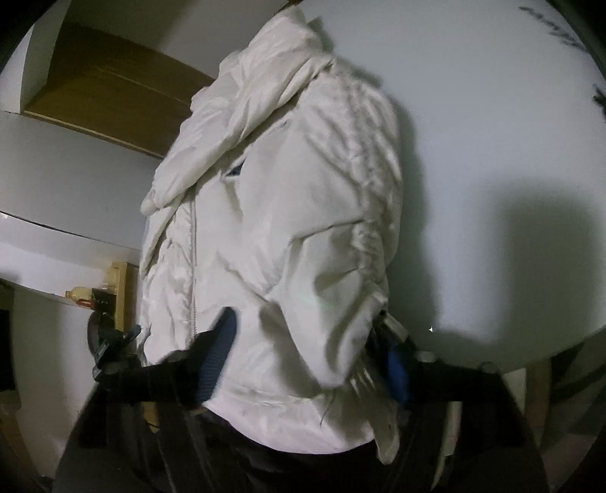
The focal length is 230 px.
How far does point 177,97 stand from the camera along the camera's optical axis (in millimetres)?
1198

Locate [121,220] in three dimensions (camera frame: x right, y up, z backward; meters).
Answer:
(-0.768, 0.128, -0.759)

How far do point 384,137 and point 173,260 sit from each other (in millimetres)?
287

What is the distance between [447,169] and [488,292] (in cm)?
7.7

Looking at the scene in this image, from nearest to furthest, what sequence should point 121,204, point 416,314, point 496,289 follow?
point 496,289, point 416,314, point 121,204

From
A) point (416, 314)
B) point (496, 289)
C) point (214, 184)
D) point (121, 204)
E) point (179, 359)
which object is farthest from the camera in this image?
point (121, 204)

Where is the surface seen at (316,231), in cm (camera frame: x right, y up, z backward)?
(0.7, 0.9, -11.2)

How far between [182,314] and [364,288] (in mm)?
224

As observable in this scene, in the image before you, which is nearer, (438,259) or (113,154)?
(438,259)

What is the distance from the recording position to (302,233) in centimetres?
11.3

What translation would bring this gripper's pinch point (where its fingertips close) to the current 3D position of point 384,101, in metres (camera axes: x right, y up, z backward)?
(0.056, 0.140, -0.001)

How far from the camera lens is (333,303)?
97mm

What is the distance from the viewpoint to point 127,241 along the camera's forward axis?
755 mm

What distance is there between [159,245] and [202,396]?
398 mm

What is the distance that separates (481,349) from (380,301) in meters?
0.069

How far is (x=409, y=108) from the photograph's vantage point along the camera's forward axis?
140 millimetres

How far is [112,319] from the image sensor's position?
745mm

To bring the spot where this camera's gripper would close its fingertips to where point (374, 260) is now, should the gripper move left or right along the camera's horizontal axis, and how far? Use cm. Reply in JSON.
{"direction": "right", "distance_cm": 3.5}

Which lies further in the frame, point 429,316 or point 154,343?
point 154,343

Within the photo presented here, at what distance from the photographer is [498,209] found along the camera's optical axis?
9.4 centimetres

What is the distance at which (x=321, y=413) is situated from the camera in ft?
0.276

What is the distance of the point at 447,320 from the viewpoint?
0.106 m

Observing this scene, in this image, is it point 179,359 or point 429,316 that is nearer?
point 179,359

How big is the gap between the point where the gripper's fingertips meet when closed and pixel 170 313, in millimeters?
220

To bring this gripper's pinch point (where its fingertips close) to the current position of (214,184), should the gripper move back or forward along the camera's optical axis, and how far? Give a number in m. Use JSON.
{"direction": "forward", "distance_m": 0.107}

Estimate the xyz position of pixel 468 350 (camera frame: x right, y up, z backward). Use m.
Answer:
(0.091, -0.055, -0.095)

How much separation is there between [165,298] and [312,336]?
0.881 feet
